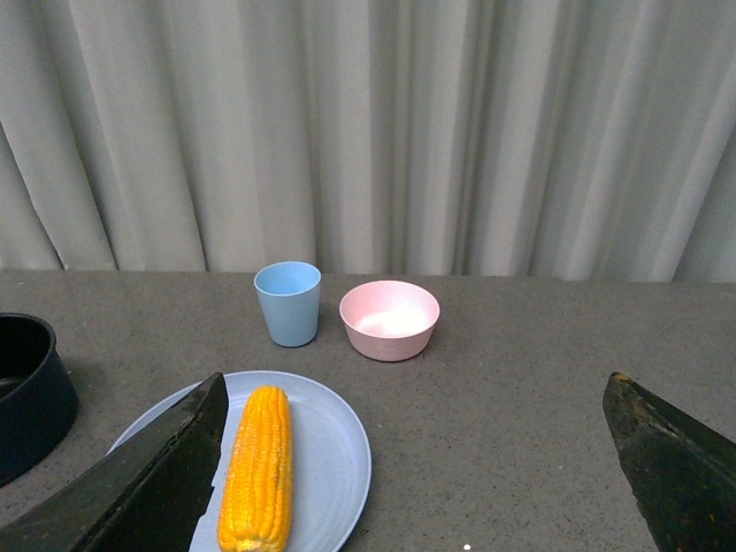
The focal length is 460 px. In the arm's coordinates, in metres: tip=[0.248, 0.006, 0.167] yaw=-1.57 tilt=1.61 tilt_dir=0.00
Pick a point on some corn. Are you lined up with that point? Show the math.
Corn: pixel (257, 499)
Spot straight below the gripper: below the picture
Gap right in the picture ≈ -0.092 m
Gap up in the picture ≈ 0.137 m
Picture right, in the arm's axes = (cos(yaw), sin(yaw)) = (cos(-1.57), sin(-1.57)) = (0.001, -1.000)
Picture up, in the arm's axes = (-sin(yaw), cos(yaw)) = (1.000, 0.001)
Move = gap right · picture right + gap up · picture up = -0.092 · (0.001, -1.000) + 0.137 · (1.000, 0.001) = (0.137, 0.092) m
Goal = tip + move = (0.248, 0.006) + (0.137, 0.092) = (0.385, 0.098) m
Length of the move = √(0.137² + 0.092²) = 0.165 m
Lined up (within 0.02 m)? 0.165 ≥ 0.02, so no
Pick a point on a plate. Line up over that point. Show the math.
Plate: pixel (330, 439)
Spot straight below the gripper: below the picture
Gap right in the picture ≈ -0.048 m
Gap up in the picture ≈ 0.227 m
Picture right, in the arm's axes = (cos(yaw), sin(yaw)) = (cos(-1.57), sin(-1.57)) = (0.001, -1.000)
Picture up, in the arm's axes = (-sin(yaw), cos(yaw)) = (1.000, 0.001)
Move = gap right · picture right + gap up · picture up = -0.048 · (0.001, -1.000) + 0.227 · (1.000, 0.001) = (0.227, 0.048) m
Goal = tip + move = (0.248, 0.006) + (0.227, 0.048) = (0.475, 0.054) m
Length of the move = √(0.227² + 0.048²) = 0.232 m
Lined up before moving (within 0.02 m)? 0.232 ≥ 0.02, so no
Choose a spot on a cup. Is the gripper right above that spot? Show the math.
Cup: pixel (292, 305)
Spot straight below the gripper: below the picture
Gap right in the picture ≈ -0.097 m
Gap up in the picture ≈ 0.364 m
Picture right, in the arm's axes = (cos(yaw), sin(yaw)) = (cos(-1.57), sin(-1.57)) = (0.001, -1.000)
Picture up, in the arm's axes = (-sin(yaw), cos(yaw)) = (1.000, 0.001)
Move = gap right · picture right + gap up · picture up = -0.097 · (0.001, -1.000) + 0.364 · (1.000, 0.001) = (0.364, 0.097) m
Goal = tip + move = (0.248, 0.006) + (0.364, 0.097) = (0.612, 0.103) m
Length of the move = √(0.364² + 0.097²) = 0.377 m
Lined up (within 0.02 m)? 0.377 ≥ 0.02, so no
